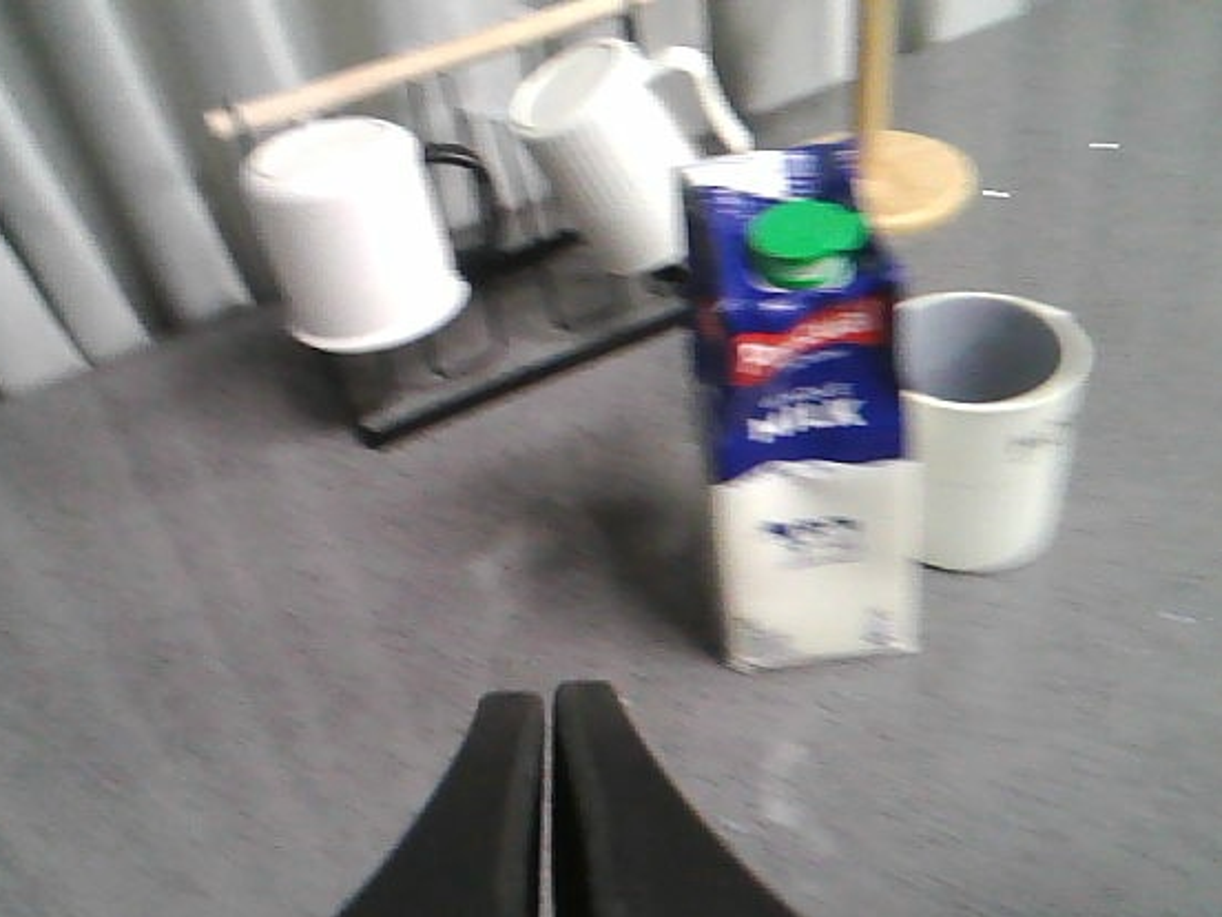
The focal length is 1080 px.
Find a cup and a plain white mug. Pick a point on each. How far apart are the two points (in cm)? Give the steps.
Cup: pixel (997, 366), depth: about 49.1 cm
Plain white mug: pixel (342, 200), depth: about 50.8 cm
Difference in the image plane: about 30.9 cm
Depth difference = 50.8 - 49.1 = 1.7 cm
Straight-line distance = sqrt(difference in the image plane^2 + depth difference^2) = sqrt(30.9^2 + 1.7^2) = 30.9 cm
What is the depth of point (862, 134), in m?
0.752
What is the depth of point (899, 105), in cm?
84.1
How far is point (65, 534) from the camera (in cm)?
59.9
